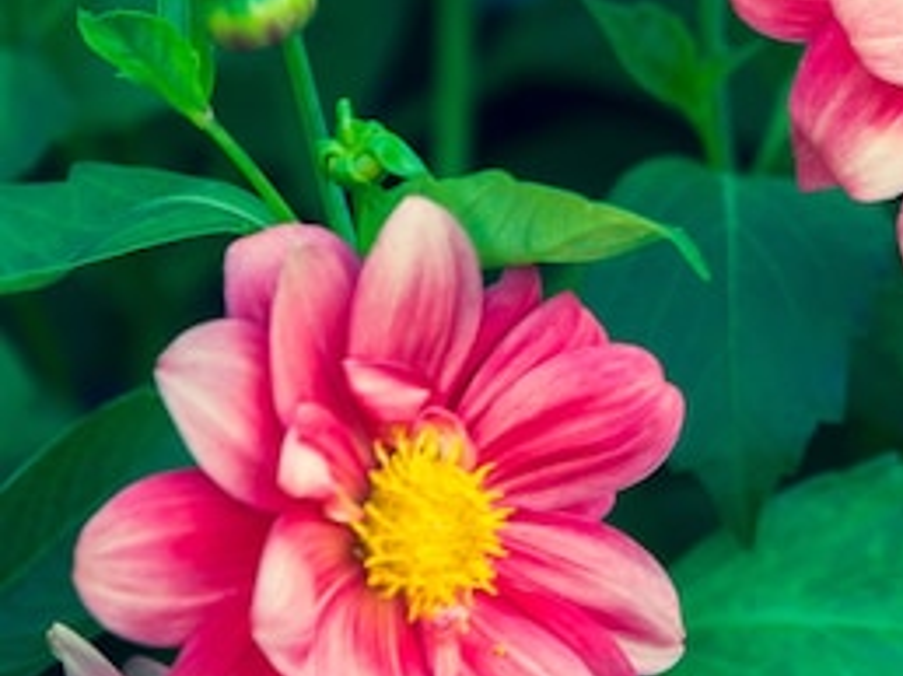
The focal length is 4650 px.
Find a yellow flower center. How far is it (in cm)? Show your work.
Position in the image: (428, 523)
Opposite edges: (421, 429), (435, 614)
Span in pixels = sqrt((435 - 421)^2 + (614 - 429)^2) = 186 px
Physical span ≈ 2.8 cm
Depth = focal length * physical span / span in pixels = 4650 * 2.8 / 186 = 70.0 cm
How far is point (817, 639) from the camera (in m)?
0.788
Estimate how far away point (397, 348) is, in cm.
68.9
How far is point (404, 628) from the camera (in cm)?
69.2
